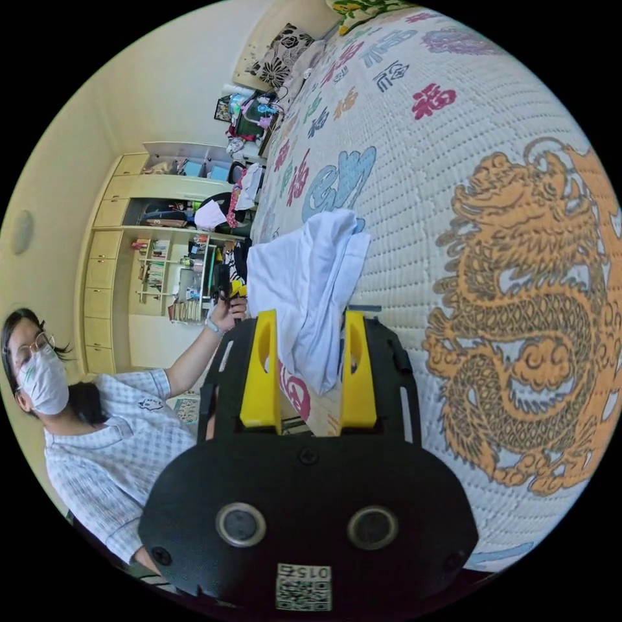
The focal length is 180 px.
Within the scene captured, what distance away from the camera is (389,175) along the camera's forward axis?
0.357ft

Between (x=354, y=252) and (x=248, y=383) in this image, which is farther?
(x=354, y=252)

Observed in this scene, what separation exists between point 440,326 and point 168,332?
119.26 inches

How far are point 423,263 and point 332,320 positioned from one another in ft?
0.273

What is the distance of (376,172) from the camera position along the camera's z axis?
0.120m

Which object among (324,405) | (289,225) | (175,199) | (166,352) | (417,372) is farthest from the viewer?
(166,352)

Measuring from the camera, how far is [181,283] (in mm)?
2149

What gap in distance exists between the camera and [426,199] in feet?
0.276

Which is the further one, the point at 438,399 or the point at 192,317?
the point at 192,317

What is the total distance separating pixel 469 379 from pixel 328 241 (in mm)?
136

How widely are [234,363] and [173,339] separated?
2950 mm

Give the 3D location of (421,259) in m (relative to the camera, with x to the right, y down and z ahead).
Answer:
(0.063, -0.033, 0.091)

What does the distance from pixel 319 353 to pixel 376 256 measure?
0.298 feet

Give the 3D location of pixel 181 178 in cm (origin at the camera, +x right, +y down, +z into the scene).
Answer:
(-174.3, -182.0, 161.3)

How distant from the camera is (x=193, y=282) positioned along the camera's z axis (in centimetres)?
216.9

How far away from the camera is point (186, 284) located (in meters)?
2.166

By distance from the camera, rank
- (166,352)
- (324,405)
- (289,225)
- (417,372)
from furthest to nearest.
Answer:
(166,352)
(289,225)
(324,405)
(417,372)

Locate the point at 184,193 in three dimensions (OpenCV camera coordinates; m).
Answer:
(-1.650, -1.576, 1.677)

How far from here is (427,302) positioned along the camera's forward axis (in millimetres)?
87

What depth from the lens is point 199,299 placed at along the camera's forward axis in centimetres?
210.9

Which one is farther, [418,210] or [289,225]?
[289,225]

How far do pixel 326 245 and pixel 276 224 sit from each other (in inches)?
12.20

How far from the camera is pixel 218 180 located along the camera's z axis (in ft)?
6.090
